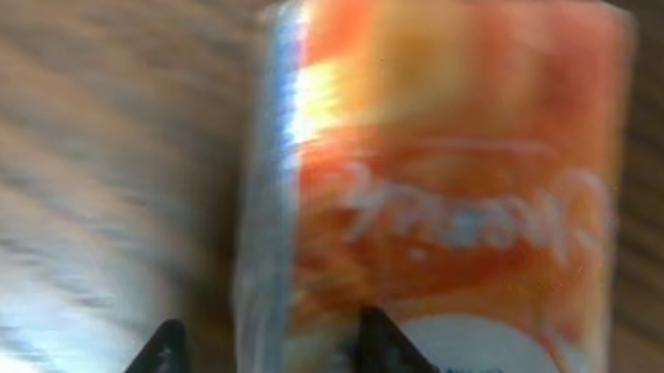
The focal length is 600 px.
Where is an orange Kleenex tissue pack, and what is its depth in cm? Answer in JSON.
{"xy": [433, 173], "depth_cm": 8.2}
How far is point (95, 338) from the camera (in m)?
0.111
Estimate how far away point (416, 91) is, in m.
0.083
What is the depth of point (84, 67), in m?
0.112
